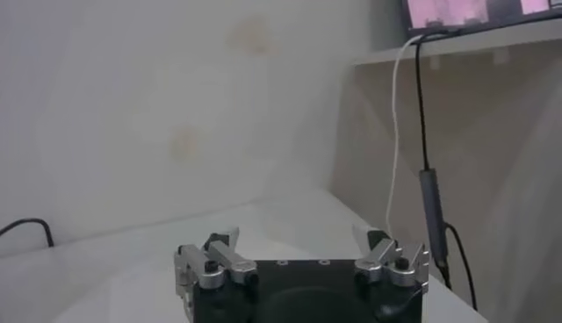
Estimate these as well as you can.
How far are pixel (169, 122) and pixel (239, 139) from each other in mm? 126 mm
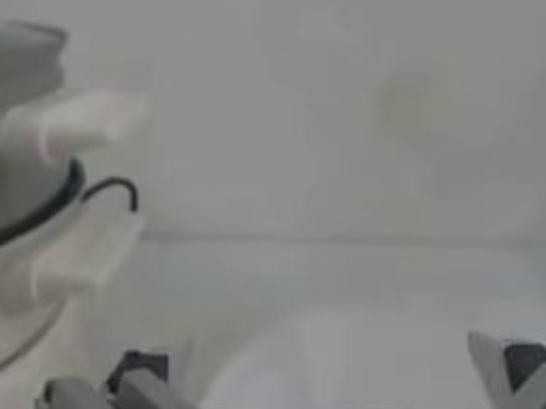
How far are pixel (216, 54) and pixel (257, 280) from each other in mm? 199 mm
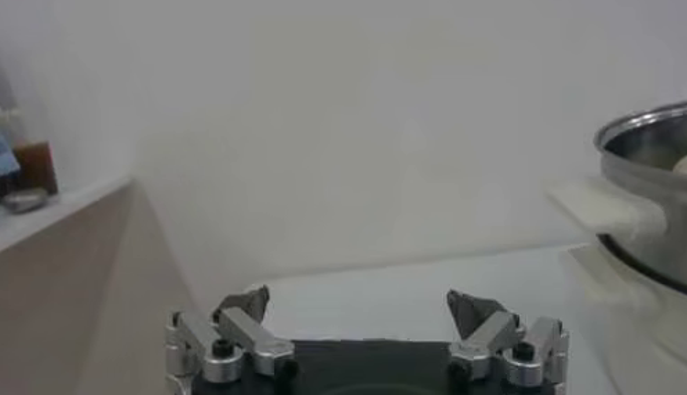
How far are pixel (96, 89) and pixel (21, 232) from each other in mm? 247 mm
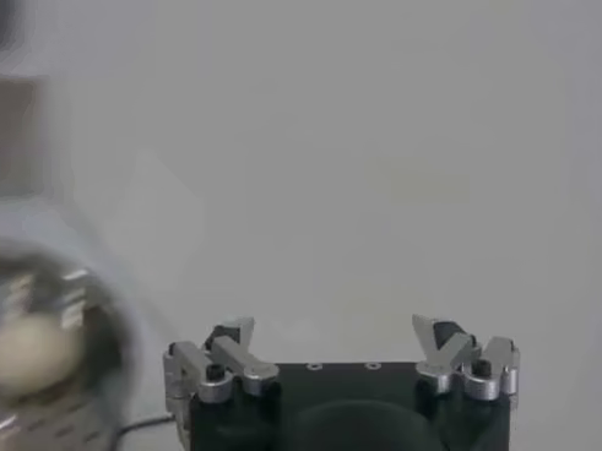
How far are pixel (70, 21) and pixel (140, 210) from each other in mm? 340 mm
